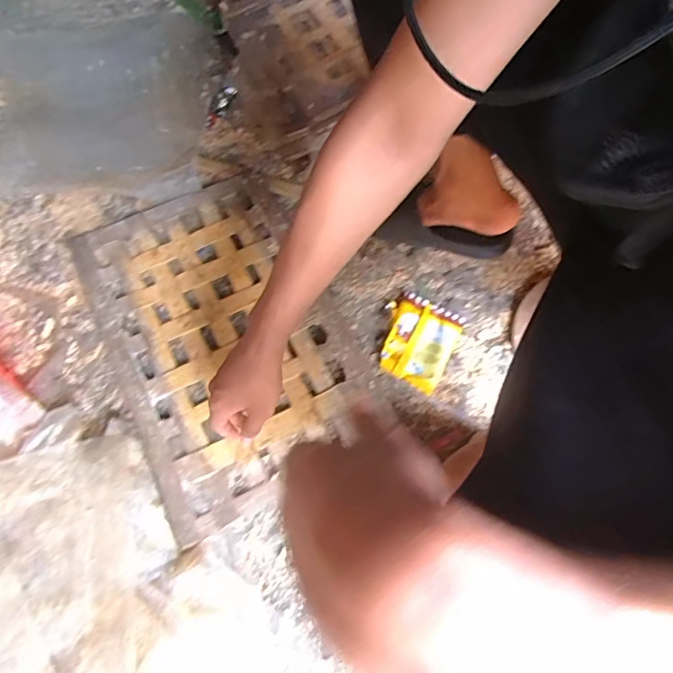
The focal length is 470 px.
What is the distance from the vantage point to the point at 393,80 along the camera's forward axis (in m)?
0.31

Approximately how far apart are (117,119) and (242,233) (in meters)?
0.34

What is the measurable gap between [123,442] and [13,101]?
709 mm

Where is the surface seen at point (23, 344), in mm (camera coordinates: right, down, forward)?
(-479, 12, 723)

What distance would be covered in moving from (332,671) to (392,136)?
57.7cm

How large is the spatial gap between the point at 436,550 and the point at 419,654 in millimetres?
27

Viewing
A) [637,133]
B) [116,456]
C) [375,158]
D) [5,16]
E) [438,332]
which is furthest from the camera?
[5,16]

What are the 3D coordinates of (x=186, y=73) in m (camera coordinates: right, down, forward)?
(-0.294, -0.514, 0.923)

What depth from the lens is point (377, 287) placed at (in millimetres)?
786

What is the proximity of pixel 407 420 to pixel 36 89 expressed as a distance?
3.054 ft

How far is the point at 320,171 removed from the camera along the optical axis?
1.187ft

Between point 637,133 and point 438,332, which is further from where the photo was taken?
point 438,332

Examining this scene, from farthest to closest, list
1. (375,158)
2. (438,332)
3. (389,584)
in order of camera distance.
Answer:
(438,332) → (375,158) → (389,584)

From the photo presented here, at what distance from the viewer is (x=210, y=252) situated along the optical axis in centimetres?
78.2

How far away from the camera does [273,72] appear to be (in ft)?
2.54

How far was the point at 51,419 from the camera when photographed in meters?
0.64

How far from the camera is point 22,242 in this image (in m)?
0.78

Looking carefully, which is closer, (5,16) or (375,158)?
(375,158)

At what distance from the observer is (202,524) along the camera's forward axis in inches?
24.00

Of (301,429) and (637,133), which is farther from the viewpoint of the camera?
(301,429)

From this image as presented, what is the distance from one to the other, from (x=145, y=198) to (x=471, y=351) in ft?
1.96

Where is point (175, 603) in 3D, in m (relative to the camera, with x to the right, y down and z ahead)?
(-0.187, 0.310, 0.549)

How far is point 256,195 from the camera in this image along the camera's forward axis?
0.81 m
